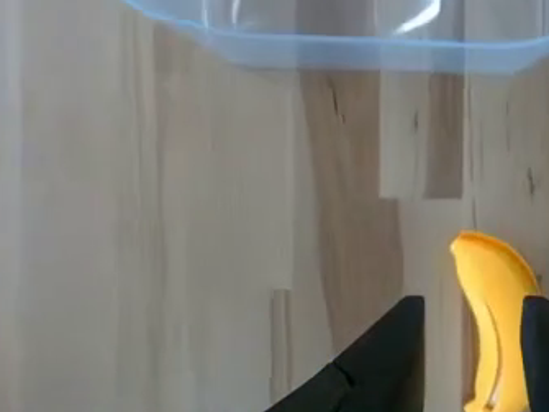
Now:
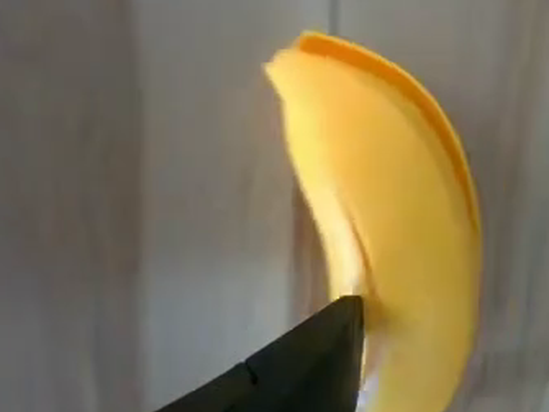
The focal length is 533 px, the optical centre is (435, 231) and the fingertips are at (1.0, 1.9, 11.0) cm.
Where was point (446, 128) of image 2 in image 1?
[524, 264]
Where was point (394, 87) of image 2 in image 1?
[498, 249]
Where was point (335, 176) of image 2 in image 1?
[479, 290]
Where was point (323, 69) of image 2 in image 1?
[469, 245]
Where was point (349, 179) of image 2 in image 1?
[486, 288]
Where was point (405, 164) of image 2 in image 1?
[508, 280]
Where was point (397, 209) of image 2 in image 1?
[507, 299]
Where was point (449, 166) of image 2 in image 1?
[527, 279]
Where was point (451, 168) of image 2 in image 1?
[528, 280]
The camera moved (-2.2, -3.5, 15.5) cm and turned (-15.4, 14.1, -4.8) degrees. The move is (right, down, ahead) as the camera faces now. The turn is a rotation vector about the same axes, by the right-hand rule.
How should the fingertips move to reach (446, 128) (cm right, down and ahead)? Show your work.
Same point in image 1: (524, 264)
Lens distortion: small
Without the rotation = (524, 264) rotated by (15.4, -14.1, 4.8) degrees = (395, 121)
Disparity in x = 395 - 446 = -51 px
Pixels from centre = 395 - 435 = -40 px
Depth = (focal length * move right - pixels from centre * move ahead) / disparity = (533 * (-2.2) - (-40) * 15.5) / (-51) = (-1172.6 - (-620)) / (-51) = -552.6 / (-51) = 10.8 cm
Right of the camera = (x - centre x) * depth / focal length = (446 - 435) * 10.8 / 533 = 0.2 cm
Down from the camera = (y - centre y) * depth / focal length = (128 - 231) * 10.8 / 533 = -2.1 cm
Offset = (right, down, depth) - fingertips = (0.2, -2.1, 10.8) - (1.0, 1.9, 11.0) = (-0.8, -4.0, -0.2) cm
Between the fingers? no
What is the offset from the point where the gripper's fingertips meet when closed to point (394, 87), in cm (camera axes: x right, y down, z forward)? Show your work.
Same point in image 1: (498, 249)
Lens distortion: small, but there's too little parallax to triangulate reliably
Depth ≈ 10.7 cm
Right of the camera = (x - centre x) * depth / focal length = (394 - 435) * 10.7 / 533 = -0.8 cm
Down from the camera = (y - centre y) * depth / focal length = (87 - 231) * 10.7 / 533 = -2.9 cm
Offset = (right, down, depth) - fingertips = (-0.8, -2.9, 10.7) - (1.0, 1.9, 11.0) = (-1.8, -4.8, -0.3) cm
Between the fingers? no
